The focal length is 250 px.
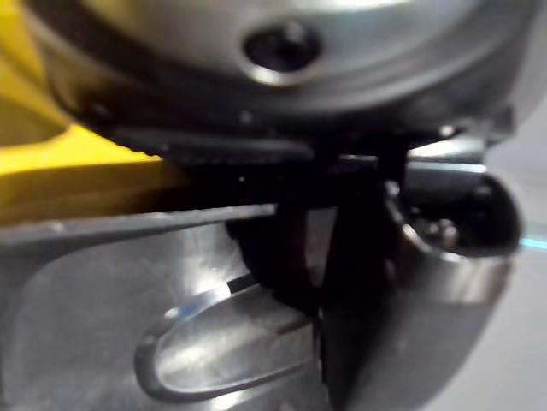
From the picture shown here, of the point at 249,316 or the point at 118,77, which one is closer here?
the point at 118,77

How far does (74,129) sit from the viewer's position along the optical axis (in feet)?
0.206

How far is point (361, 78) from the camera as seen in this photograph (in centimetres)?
4.1

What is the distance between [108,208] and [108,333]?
3.2cm

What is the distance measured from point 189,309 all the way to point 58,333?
0.030m

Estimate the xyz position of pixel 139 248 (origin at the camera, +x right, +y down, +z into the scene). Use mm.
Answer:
(-36, 7, 63)

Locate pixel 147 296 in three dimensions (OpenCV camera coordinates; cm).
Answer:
(-3.7, 2.0, 6.8)

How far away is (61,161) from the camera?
0.202 feet

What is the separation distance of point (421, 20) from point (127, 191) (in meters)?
0.071

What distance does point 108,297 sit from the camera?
0.063 m

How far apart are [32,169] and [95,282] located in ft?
0.100

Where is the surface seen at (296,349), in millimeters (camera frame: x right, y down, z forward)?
(3, 42, 82)

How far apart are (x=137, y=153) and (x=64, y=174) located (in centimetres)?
1.8

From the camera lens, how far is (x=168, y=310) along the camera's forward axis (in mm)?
71

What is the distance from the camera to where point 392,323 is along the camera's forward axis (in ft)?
0.133

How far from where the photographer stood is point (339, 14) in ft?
0.116

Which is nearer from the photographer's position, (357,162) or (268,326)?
(357,162)

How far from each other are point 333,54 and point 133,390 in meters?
0.094

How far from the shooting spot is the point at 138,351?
0.230ft

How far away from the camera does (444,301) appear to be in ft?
0.120
